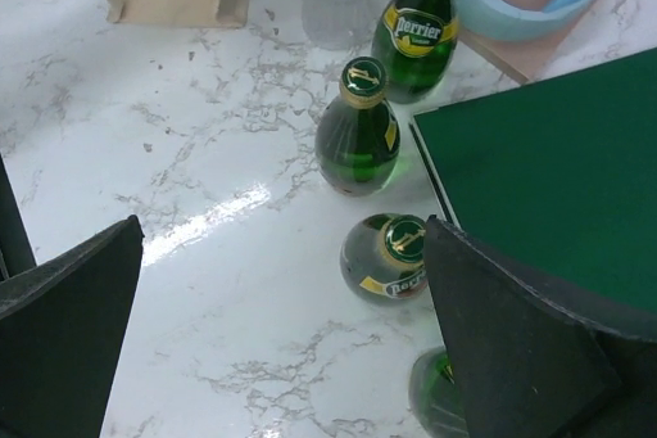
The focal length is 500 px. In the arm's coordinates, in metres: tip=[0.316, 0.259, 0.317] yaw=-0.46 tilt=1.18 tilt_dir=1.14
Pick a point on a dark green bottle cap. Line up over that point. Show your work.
Dark green bottle cap: at (402, 233)
Going straight down, the gripper lands at: (311, 296)
Error right in the picture ~ 0.053 m
Error up in the picture ~ 0.019 m
Picture right, in the arm's axes = (cos(yaw), sin(yaw)) = (cos(-0.46), sin(-0.46)) = (0.896, -0.444)
Picture up, in the arm's axes = (-sin(yaw), cos(yaw)) = (0.444, 0.896)
Move = error right * picture right + error up * picture up = 0.053 * (0.896, -0.444) + 0.019 * (0.444, 0.896) = (0.056, -0.007) m
Goal = tip + move = (0.316, 0.259) + (0.056, -0.007) = (0.372, 0.252) m
Length of the move = sqrt(0.056**2 + (-0.007)**2) = 0.056 m
Lined up already (within 0.02 m)? 0.056 >= 0.02, so no
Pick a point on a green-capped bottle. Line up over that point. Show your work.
Green-capped bottle: at (416, 31)
Going straight down, the gripper lands at: (311, 296)
Error right in the picture ~ 0.083 m
Error up in the picture ~ 0.176 m
Picture right, in the arm's axes = (cos(yaw), sin(yaw)) = (cos(-0.46), sin(-0.46)) = (0.896, -0.444)
Picture up, in the arm's axes = (-sin(yaw), cos(yaw)) = (0.444, 0.896)
Move = error right * picture right + error up * picture up = 0.083 * (0.896, -0.444) + 0.176 * (0.444, 0.896) = (0.153, 0.121) m
Goal = tip + move = (0.316, 0.259) + (0.153, 0.121) = (0.469, 0.380) m
Length of the move = sqrt(0.153**2 + 0.121**2) = 0.195 m
Lined up already (within 0.02 m)? 0.195 >= 0.02, so no
